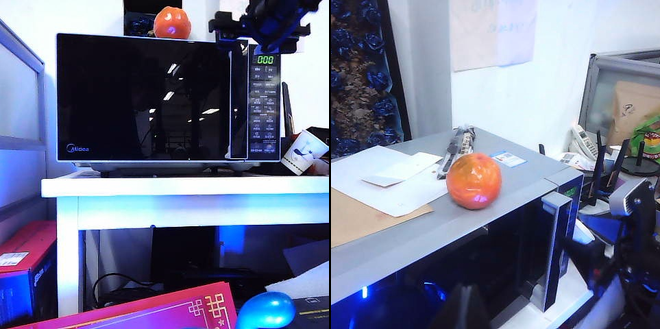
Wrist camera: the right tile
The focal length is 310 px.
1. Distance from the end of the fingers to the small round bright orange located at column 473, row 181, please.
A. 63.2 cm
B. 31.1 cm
B
